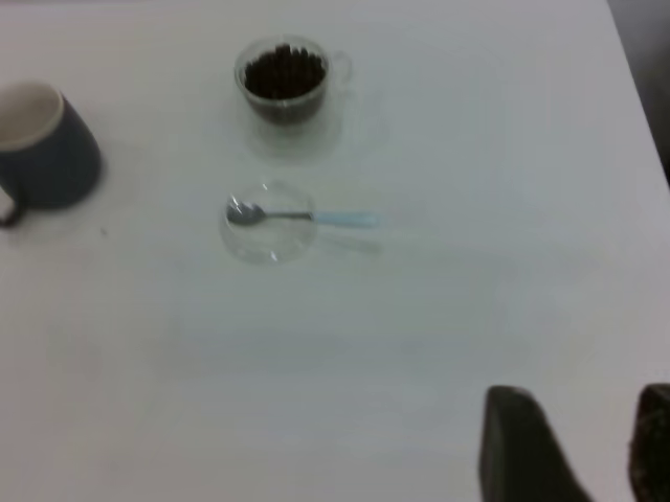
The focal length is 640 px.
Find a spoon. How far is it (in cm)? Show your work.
Position in the image: (241, 213)
Opposite edges: (226, 211), (374, 226)
Span in the image = sqrt((374 - 226)^2 + (226 - 211)^2) = 149 px
Actual span: about 13.3 cm
Depth = focal length * actual span / span in the image = 640 * 13.3 / 149 = 57.1 cm
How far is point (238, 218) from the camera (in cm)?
56.8
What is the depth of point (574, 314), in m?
0.51
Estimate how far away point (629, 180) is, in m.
0.57
